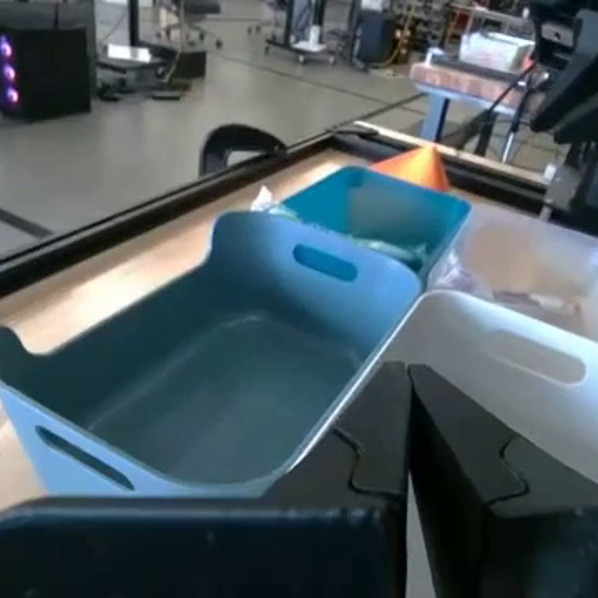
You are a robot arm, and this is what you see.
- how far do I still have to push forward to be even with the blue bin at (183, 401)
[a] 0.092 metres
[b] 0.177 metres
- [b] 0.177 metres
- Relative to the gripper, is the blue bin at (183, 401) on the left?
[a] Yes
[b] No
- [a] Yes
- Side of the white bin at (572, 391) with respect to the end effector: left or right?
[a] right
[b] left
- [a] right
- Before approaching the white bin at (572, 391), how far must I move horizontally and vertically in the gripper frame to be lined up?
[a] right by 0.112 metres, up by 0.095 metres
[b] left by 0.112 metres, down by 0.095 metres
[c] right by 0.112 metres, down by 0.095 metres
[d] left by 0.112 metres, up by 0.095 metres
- [c] right by 0.112 metres, down by 0.095 metres
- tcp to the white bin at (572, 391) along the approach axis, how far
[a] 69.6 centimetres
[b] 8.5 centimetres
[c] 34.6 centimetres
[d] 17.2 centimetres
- [d] 17.2 centimetres
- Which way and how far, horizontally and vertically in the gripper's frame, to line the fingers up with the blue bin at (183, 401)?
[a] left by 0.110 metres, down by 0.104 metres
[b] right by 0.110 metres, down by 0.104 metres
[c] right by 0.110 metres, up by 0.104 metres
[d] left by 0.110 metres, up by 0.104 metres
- [a] left by 0.110 metres, down by 0.104 metres
